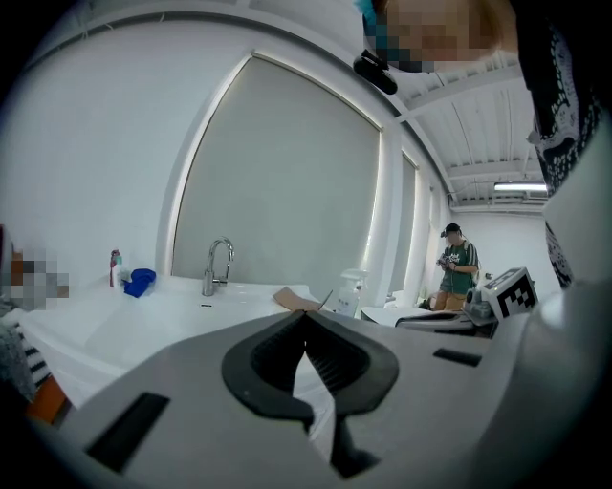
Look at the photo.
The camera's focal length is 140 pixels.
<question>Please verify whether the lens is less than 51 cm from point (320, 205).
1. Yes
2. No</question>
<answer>2.</answer>
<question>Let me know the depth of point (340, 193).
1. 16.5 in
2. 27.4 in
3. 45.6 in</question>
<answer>3.</answer>
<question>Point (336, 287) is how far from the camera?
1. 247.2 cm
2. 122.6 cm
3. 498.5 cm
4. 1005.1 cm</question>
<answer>2.</answer>
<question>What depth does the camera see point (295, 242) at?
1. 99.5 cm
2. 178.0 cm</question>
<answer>1.</answer>
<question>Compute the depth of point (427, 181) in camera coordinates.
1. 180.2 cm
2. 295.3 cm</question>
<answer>1.</answer>
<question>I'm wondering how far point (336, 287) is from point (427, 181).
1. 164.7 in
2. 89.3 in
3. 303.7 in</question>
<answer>2.</answer>
